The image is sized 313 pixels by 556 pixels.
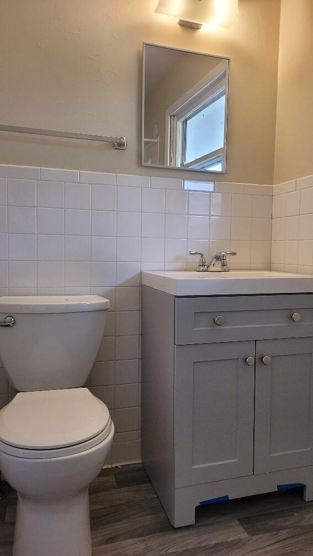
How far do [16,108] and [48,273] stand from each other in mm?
706

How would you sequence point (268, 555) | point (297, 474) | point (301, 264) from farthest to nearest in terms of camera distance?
point (301, 264) → point (297, 474) → point (268, 555)

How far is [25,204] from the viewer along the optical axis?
1662 mm

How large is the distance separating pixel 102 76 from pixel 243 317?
1222 millimetres

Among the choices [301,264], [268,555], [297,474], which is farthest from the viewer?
[301,264]

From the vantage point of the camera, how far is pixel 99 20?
1.71m

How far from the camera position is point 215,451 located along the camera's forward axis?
1.43m

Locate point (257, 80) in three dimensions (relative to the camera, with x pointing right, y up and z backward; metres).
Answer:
(0.51, 1.01, -1.98)

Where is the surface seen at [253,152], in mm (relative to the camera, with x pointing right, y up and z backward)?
(498, 648, -2006)

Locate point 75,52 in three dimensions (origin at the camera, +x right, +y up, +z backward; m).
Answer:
(-0.35, 0.98, -1.69)

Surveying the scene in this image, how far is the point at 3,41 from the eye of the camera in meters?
1.60

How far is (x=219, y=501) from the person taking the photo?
1.45 metres

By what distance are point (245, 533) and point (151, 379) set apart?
653 millimetres

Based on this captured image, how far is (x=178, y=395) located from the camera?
1.37 metres

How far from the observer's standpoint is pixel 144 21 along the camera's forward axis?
1.77m

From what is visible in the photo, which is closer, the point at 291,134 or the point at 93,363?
the point at 93,363

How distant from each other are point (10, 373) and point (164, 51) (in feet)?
5.13

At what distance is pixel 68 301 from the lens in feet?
5.00

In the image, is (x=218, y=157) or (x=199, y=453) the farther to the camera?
(x=218, y=157)

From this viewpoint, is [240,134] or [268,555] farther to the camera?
[240,134]

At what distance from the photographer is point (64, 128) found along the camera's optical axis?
1695mm

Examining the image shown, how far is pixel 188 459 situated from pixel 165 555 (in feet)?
0.99

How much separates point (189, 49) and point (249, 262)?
42.4 inches
